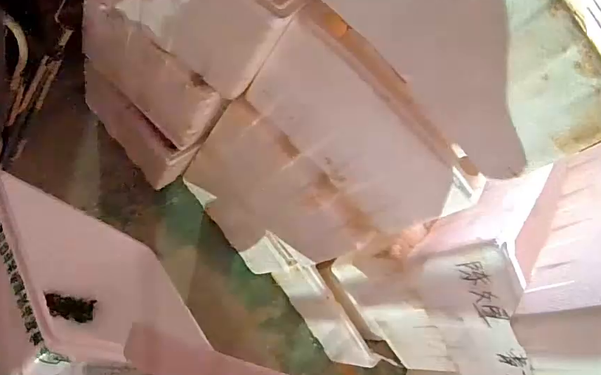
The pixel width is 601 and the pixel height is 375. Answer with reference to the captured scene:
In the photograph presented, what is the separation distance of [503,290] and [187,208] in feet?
3.40

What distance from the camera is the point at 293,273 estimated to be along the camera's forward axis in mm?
1350

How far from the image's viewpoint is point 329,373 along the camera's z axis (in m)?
1.59

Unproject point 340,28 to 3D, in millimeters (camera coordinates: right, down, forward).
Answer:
(79, -257, 673)

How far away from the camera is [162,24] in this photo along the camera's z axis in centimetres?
80.3

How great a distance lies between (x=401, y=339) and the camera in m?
1.23

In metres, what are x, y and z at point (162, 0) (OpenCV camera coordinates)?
(-0.234, -0.370, 0.751)

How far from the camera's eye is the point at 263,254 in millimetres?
1389

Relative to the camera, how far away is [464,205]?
77.0cm

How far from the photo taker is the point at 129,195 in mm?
1379

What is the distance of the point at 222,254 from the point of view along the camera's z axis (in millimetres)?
1479

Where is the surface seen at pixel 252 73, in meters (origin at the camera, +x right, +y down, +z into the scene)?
(-0.082, -0.221, 0.820)

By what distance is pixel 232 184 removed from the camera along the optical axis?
1.22 meters
